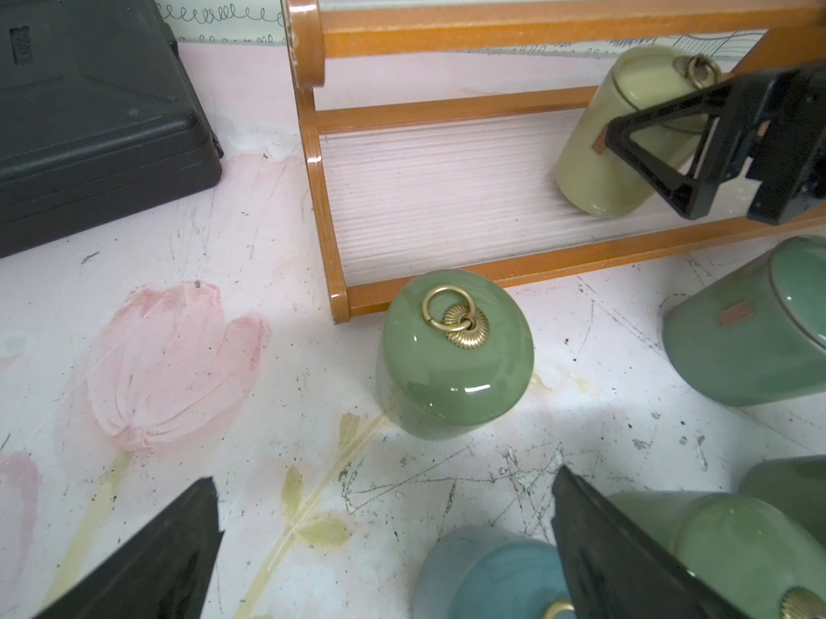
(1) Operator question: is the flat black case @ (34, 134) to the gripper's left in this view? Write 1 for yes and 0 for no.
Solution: 1
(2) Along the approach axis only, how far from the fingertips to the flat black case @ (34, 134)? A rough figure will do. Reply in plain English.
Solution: About 0.18 meters along the axis.
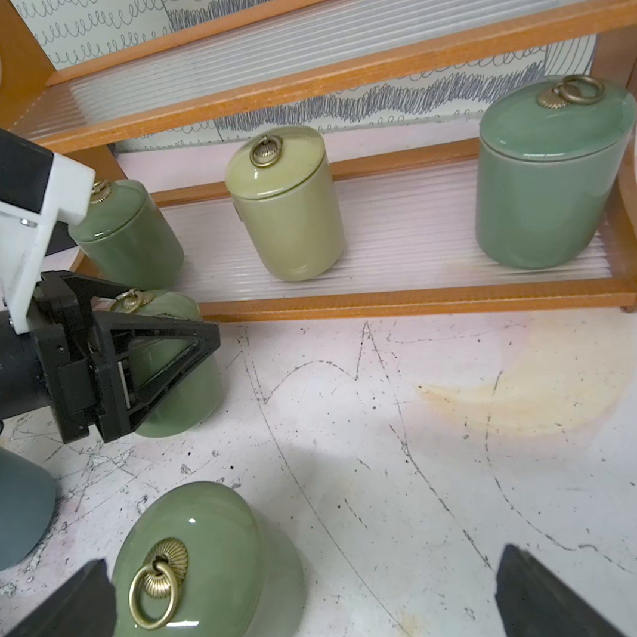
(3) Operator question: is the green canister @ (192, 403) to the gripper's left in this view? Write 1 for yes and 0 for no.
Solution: 1
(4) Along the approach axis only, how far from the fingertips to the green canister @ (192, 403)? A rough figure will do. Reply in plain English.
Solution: About 0.18 meters along the axis.
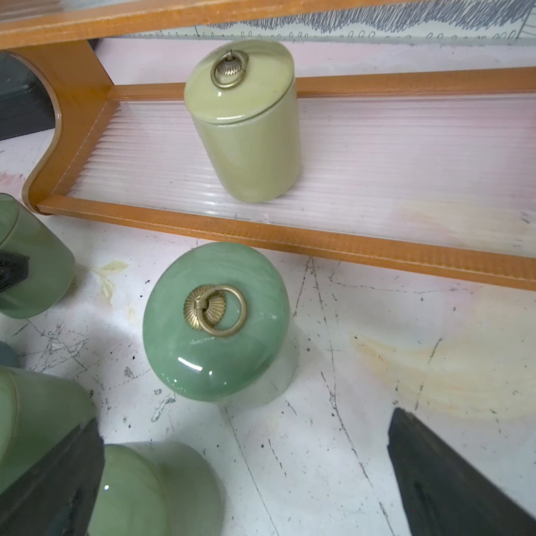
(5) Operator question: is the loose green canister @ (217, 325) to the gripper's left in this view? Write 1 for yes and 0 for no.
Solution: 1
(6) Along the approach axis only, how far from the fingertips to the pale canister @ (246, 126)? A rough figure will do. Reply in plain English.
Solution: About 0.15 meters along the axis.
